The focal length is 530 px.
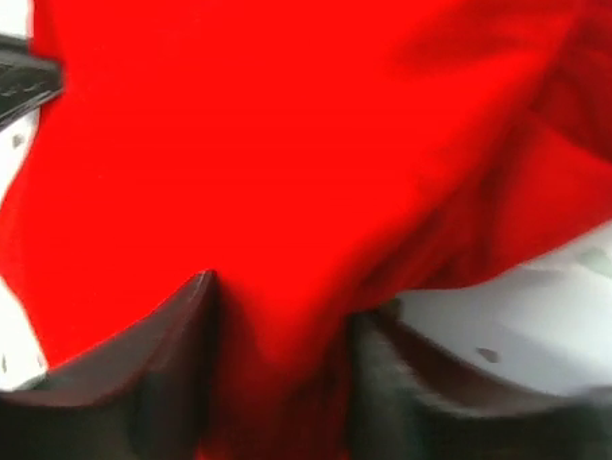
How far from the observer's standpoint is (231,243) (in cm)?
14.3

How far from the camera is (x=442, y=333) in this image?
13.3 centimetres

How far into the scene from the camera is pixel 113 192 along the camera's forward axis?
19.6cm

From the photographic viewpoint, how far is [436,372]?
8.0 centimetres

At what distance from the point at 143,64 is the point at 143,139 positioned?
1.04 inches

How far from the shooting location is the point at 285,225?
0.128 meters

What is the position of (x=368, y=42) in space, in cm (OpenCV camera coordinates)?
(1.3, -4.0, 11.4)

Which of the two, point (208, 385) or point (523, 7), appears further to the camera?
point (208, 385)

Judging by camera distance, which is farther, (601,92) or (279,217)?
(279,217)

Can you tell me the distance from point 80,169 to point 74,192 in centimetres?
1.0

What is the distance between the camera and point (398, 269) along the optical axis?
0.111 metres

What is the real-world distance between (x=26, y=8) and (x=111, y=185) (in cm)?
14.6

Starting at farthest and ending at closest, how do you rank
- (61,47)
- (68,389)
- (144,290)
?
1. (61,47)
2. (144,290)
3. (68,389)

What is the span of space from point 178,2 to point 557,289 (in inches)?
5.39

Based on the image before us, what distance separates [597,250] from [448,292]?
35 mm

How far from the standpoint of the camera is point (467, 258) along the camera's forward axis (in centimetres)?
11.2

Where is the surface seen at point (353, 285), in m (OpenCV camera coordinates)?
(0.010, 0.012, 0.113)

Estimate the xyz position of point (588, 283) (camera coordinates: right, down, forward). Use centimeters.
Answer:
(5.7, 1.1, 11.0)

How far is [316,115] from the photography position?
0.126 m

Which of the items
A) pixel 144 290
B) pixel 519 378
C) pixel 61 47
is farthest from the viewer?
pixel 61 47

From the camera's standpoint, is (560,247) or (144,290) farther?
(144,290)

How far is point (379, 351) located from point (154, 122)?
12.2cm

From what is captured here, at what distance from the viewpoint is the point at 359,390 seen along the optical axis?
0.323ft
